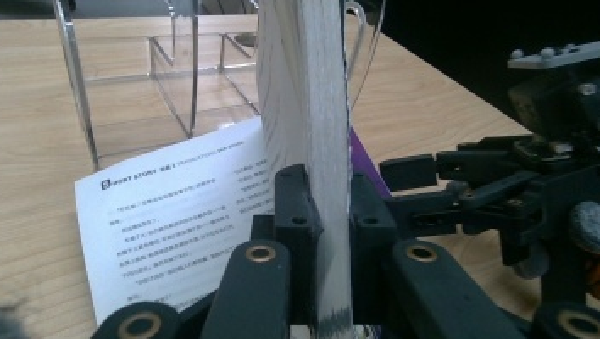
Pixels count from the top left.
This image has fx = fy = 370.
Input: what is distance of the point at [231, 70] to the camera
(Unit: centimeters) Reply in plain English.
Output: The depth of the point at [231, 70] is 43.2 cm.
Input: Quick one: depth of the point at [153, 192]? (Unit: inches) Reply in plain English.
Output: The depth of the point at [153, 192] is 9.0 in.
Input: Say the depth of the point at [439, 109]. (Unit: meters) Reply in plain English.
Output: From where the picture was taken, the point at [439, 109] is about 0.483 m away.
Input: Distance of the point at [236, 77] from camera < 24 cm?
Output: Nope
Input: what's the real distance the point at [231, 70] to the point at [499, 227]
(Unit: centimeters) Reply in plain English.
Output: The real-world distance between the point at [231, 70] and the point at [499, 227] is approximately 33.7 cm.
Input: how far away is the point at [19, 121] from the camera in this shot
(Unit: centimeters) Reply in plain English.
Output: From where the picture was taken, the point at [19, 121] is about 29.2 cm away.
